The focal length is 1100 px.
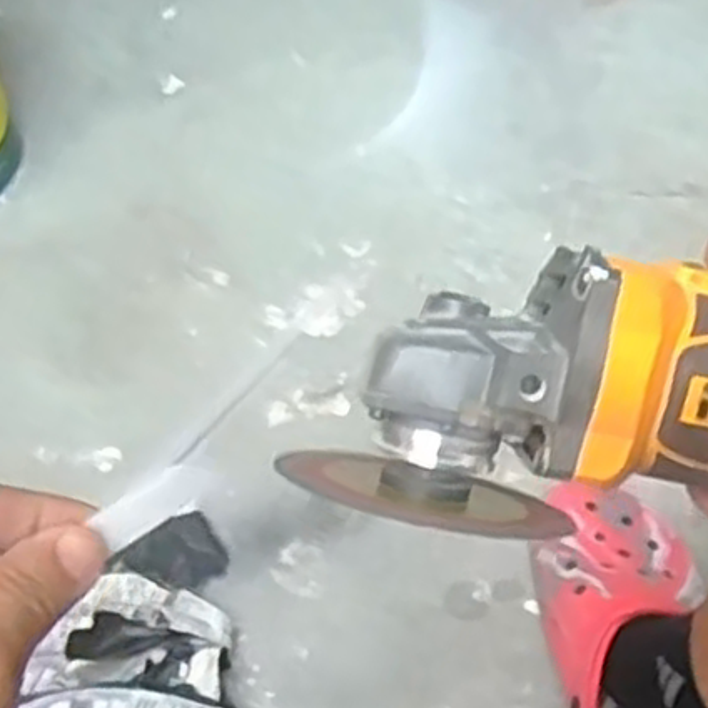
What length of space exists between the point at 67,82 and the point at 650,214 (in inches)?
22.30

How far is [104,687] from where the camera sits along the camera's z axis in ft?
2.299

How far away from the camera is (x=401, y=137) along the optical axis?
41.37 inches

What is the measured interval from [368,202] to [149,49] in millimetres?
300

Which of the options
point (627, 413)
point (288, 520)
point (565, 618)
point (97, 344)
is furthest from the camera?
point (97, 344)

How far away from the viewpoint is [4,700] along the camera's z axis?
25.9 cm

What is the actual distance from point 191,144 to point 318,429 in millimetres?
332

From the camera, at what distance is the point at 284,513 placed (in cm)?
83.1

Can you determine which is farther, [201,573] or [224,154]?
[224,154]

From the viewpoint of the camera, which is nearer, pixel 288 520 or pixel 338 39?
pixel 288 520

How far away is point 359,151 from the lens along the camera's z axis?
3.413ft

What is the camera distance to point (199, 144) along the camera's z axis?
1042mm

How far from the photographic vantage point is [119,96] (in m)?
1.083

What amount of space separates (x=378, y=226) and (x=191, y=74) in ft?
0.881

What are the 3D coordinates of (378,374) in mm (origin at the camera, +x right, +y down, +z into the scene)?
(7, 7, 340)

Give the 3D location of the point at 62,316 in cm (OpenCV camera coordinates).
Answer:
(-25.0, -3.2, 93.9)

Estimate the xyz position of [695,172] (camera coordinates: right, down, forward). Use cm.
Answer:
(30.7, -16.1, 102.5)

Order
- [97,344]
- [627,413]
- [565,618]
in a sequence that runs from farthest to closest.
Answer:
1. [97,344]
2. [565,618]
3. [627,413]

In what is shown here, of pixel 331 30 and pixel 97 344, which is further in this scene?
pixel 331 30

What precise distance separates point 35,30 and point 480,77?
449 mm

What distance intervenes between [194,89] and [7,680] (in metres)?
0.901

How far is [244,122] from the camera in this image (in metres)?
1.065

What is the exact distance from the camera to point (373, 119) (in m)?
1.065
